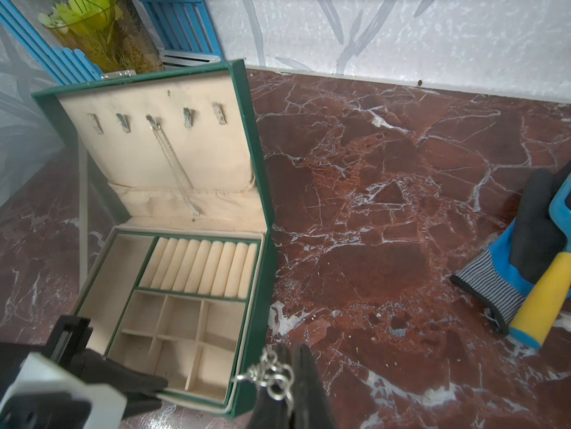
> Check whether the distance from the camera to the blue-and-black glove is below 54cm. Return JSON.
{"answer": true}
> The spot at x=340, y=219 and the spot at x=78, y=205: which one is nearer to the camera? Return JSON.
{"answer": "spot at x=340, y=219"}
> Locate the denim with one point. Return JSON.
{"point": null}
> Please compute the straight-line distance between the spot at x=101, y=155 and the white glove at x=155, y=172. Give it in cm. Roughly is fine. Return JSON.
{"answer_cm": null}
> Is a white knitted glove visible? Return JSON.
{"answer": false}
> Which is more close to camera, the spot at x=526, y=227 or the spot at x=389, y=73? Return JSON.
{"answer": "spot at x=526, y=227"}
